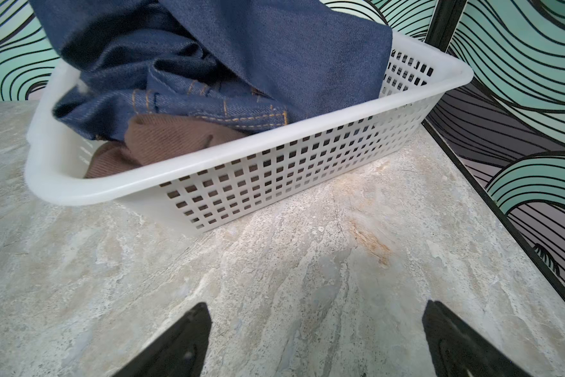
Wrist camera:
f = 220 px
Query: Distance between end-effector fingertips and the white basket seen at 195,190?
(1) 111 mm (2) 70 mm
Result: 1
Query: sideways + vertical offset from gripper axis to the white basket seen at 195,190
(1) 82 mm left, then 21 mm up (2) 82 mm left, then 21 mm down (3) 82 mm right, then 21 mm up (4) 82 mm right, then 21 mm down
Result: 1
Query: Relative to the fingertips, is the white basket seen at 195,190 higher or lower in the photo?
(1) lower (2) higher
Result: 2
